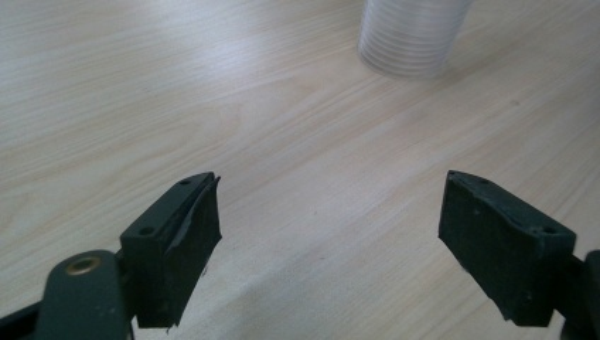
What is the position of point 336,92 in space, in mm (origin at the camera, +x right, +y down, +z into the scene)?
(26, -55, 220)

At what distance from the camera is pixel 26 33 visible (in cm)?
24.0

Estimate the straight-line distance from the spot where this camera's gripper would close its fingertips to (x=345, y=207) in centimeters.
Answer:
5.9

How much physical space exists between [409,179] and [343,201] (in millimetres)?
44

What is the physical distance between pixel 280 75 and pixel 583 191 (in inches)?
8.14

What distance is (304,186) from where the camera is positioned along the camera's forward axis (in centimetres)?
17.5

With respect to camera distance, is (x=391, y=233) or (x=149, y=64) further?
(x=149, y=64)

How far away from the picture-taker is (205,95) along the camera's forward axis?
21.2 cm

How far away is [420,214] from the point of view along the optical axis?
6.63 inches

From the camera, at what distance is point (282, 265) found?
0.149 metres

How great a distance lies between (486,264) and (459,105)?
0.569 feet

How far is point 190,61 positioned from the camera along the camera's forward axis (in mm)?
232

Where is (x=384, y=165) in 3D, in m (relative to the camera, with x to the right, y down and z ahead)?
(0.051, -0.003, 0.186)

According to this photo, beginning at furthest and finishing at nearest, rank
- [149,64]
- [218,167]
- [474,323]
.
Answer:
1. [149,64]
2. [218,167]
3. [474,323]

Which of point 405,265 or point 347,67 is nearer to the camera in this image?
point 405,265

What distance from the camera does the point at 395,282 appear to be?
5.80 inches

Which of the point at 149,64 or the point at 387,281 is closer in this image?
the point at 387,281

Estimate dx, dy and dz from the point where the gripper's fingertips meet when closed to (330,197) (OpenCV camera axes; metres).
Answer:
(0.007, 0.008, 0.058)

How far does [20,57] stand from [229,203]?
203 mm

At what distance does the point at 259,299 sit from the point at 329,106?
0.131 m

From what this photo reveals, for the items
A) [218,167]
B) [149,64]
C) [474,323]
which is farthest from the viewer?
[149,64]

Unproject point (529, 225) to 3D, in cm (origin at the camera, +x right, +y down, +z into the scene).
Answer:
(4.8, 1.2, 6.4)

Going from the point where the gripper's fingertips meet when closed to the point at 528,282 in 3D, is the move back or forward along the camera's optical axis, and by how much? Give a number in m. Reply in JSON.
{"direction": "back", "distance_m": 0.050}

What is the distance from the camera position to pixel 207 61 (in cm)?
23.3

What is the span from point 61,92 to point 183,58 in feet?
0.275

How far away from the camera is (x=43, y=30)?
24.3 centimetres

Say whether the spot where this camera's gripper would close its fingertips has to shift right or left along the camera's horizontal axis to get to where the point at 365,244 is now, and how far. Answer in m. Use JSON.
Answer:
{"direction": "right", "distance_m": 0.024}
